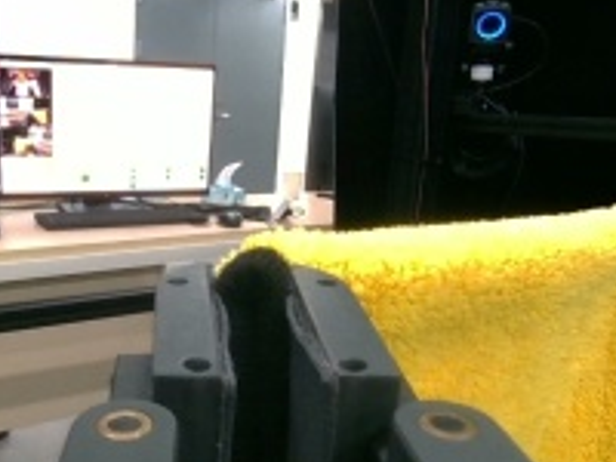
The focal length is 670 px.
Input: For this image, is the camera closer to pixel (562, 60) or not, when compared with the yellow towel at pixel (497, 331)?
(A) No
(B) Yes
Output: A
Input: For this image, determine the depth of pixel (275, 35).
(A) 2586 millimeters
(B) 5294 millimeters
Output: B
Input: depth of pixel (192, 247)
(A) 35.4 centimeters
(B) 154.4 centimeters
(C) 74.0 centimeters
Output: B
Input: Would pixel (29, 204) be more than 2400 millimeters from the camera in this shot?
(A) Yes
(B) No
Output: B
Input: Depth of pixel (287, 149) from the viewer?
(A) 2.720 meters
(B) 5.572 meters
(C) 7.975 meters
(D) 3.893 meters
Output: B
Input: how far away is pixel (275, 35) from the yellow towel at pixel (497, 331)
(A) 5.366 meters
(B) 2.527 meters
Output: A
